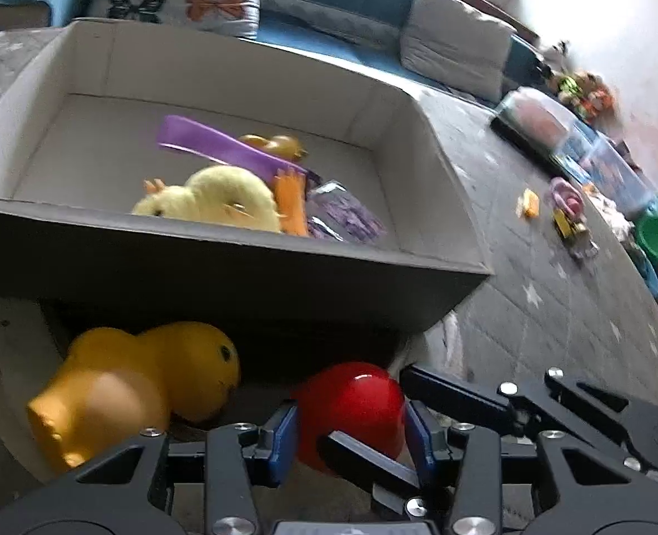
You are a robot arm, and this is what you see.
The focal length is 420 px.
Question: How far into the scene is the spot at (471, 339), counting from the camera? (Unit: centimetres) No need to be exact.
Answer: Around 28 cm.

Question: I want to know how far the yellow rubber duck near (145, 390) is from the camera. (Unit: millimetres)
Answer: Around 133 mm.

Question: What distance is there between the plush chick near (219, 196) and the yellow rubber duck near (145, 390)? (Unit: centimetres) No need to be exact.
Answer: Around 9 cm.

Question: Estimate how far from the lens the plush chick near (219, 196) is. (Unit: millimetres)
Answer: Around 187 mm.

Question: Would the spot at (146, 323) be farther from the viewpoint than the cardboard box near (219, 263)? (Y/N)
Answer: Y.

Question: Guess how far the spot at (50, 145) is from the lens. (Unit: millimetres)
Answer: Around 222 mm.

